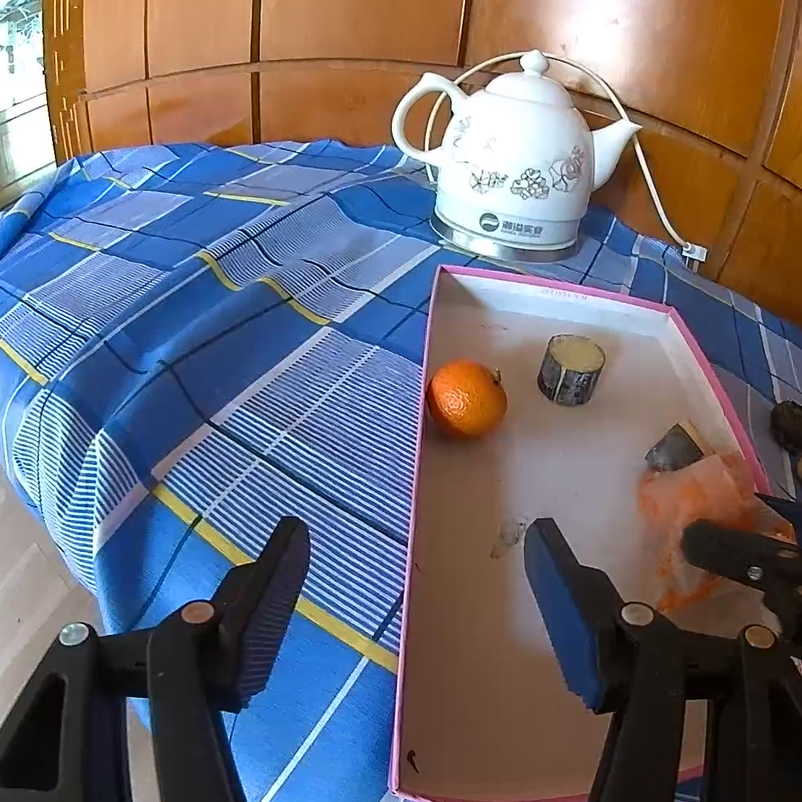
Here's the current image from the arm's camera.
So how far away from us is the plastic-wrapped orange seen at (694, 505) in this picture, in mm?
163 mm
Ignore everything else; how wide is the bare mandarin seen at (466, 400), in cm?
3.7 cm
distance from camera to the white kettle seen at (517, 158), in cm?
32.2 cm
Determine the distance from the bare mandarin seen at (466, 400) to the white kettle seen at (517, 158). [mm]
245 mm
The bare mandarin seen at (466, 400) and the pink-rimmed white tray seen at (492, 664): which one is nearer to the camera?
the pink-rimmed white tray
